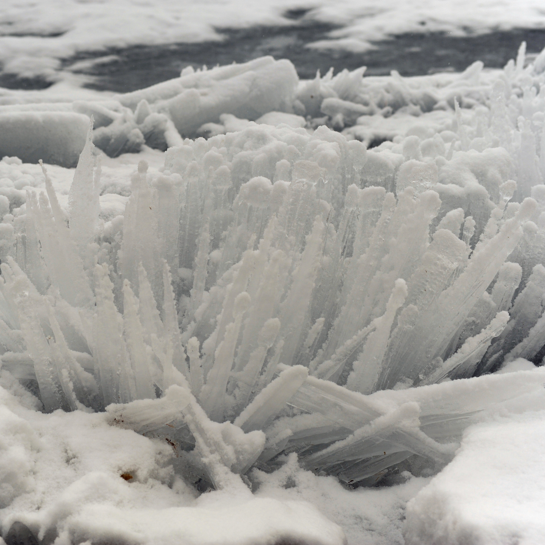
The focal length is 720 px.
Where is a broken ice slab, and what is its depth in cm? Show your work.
Position in the image: (206, 433)
Endpoints: (110, 405), (254, 461)
Span in the image = √((254 - 110)² + (461 - 405)²) = 155 px
True span ≈ 14.0 cm
Distance = focal length × true span / span in the image = 720 × 14.0 / 155 = 65.0 cm
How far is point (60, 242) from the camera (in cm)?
73.8
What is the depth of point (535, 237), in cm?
83.0
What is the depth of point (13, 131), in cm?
138.8
